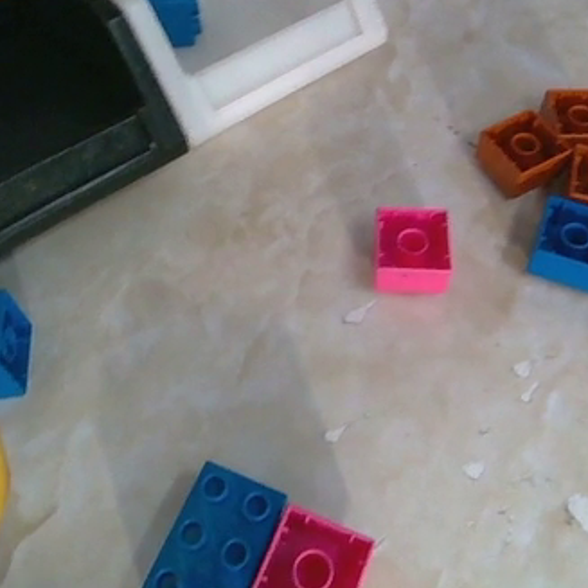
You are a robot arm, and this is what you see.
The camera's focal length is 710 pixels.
1. Say someone nudges the pink lego near (414, 241) straight away from the middle of the picture. Would it slide left or right?
Right
2. If the magenta brick near (313, 569) were pushed sideways until it fit snugly against the pink lego near (414, 241), which way would it travel in the photo, left or right?
Right
